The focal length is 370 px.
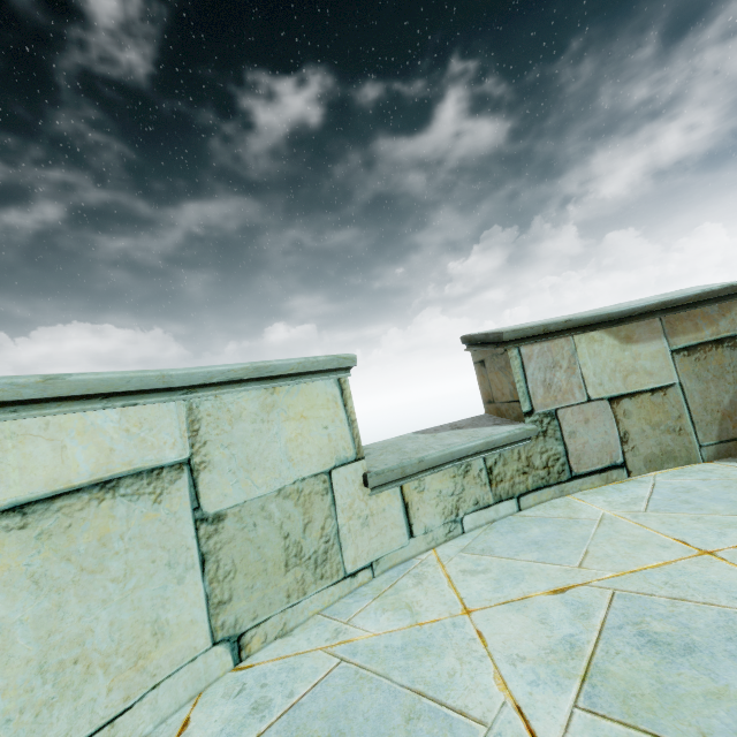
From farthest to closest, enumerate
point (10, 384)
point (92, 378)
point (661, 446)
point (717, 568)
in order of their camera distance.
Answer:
point (661, 446) → point (717, 568) → point (92, 378) → point (10, 384)

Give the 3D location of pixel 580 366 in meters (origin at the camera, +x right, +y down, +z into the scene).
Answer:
(1.84, -0.01, 3.18)

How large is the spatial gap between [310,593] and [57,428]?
4.85 ft

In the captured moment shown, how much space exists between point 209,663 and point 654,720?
168cm

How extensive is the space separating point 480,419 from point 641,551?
1.57 meters

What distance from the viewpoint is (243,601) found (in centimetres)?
182

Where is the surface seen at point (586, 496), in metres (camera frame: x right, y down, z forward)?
(1.72, 1.01, 2.91)

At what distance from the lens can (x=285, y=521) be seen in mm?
2025

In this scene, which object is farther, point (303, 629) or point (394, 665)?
point (303, 629)

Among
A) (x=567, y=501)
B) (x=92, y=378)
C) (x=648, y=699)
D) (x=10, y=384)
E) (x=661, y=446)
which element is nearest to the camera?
(x=648, y=699)

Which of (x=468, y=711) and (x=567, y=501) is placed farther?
(x=567, y=501)

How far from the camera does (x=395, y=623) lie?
1.80 meters

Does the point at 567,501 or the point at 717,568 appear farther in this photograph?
the point at 567,501

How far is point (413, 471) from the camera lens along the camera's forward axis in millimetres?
2541

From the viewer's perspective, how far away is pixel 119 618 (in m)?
1.44

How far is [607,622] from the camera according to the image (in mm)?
1507

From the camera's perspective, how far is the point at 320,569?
211 cm

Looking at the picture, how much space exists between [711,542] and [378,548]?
180cm

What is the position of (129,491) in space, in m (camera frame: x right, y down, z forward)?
(-1.01, 0.52, 1.56)

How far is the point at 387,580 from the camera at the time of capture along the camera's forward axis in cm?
224

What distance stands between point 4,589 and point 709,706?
2222mm

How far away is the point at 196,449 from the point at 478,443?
1.95 metres

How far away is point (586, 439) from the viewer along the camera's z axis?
3111 mm
